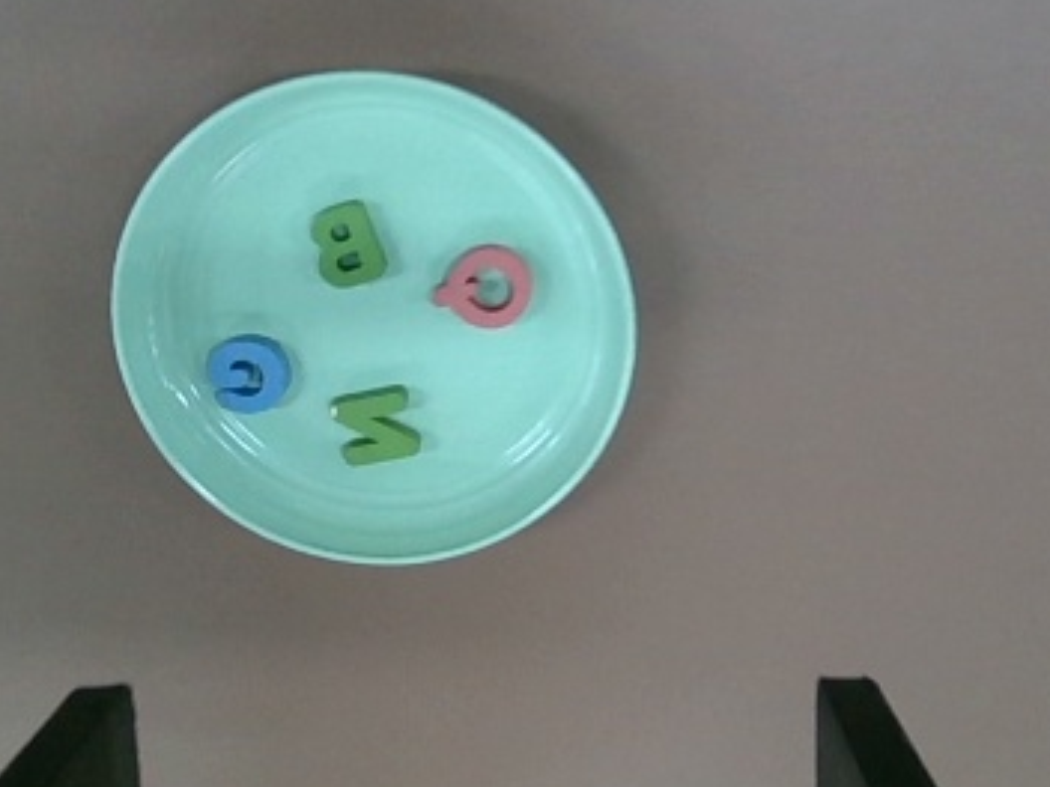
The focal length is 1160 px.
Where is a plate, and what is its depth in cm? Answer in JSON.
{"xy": [377, 323], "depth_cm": 45.7}
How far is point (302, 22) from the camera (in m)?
0.43
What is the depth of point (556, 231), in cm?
44.1
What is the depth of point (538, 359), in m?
0.46
